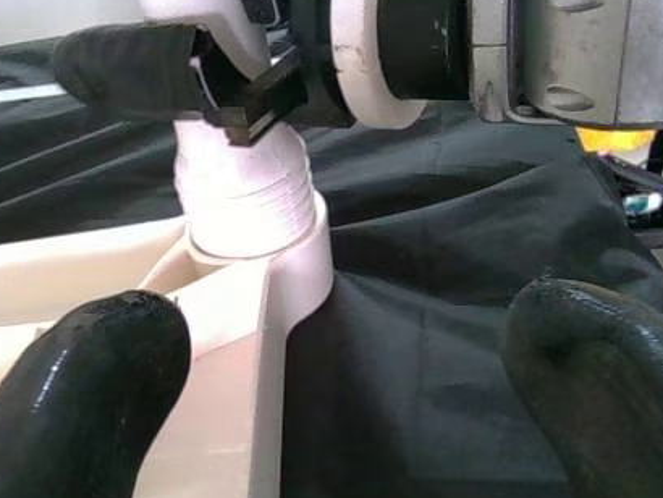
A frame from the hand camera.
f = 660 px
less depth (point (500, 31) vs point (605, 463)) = point (605, 463)
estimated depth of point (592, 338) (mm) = 79
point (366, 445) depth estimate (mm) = 238
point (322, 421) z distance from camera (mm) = 251
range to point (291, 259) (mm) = 275
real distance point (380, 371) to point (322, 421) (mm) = 32
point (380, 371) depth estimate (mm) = 266
